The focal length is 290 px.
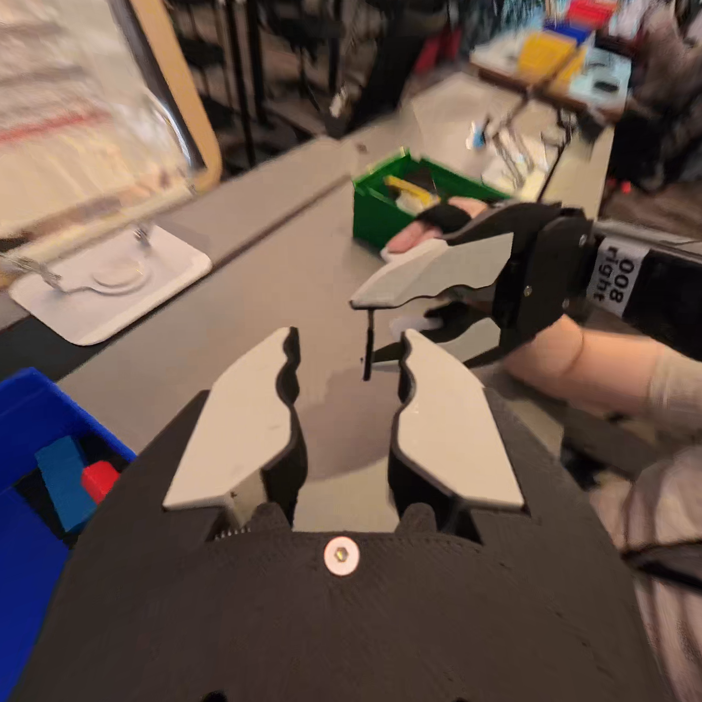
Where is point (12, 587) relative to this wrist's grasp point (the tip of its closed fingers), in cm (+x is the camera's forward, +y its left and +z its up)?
(10.7, 28.8, -21.0)

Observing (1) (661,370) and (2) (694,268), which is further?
(1) (661,370)

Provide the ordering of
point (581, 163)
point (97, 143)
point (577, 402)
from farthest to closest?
point (581, 163) → point (577, 402) → point (97, 143)

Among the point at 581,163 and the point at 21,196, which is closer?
the point at 21,196

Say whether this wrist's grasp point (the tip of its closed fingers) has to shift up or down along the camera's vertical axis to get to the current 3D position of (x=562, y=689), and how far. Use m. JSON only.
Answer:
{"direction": "down", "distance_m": 0.051}

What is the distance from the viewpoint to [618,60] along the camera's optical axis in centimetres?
190.6

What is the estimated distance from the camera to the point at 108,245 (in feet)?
1.552

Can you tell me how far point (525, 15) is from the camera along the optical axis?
15.484ft

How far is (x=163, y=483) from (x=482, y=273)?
164 millimetres

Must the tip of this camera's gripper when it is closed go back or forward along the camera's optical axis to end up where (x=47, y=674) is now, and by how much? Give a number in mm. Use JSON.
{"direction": "back", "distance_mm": 104}

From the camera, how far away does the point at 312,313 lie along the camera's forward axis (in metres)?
0.469

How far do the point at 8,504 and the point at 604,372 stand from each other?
2.170ft

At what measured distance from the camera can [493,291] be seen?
192 millimetres

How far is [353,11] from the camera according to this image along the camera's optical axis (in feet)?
14.987

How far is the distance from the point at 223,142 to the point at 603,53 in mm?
2619

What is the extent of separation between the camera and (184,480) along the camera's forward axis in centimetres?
6.5

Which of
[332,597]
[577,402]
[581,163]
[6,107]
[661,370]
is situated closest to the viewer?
[332,597]

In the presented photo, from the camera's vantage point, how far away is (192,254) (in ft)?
1.620

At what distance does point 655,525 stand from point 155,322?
0.675 meters

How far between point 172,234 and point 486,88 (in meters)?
1.708

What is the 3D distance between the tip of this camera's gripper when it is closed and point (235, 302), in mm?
367

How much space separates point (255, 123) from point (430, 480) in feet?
9.866

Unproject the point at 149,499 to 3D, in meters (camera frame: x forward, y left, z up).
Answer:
(0.061, 0.042, -0.031)

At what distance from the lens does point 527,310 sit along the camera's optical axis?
0.182 metres

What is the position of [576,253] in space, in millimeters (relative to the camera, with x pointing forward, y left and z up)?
(175, -134, 58)

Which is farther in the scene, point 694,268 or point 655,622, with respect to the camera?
point 655,622

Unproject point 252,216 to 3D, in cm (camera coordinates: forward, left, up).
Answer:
(57.9, 19.4, 26.3)
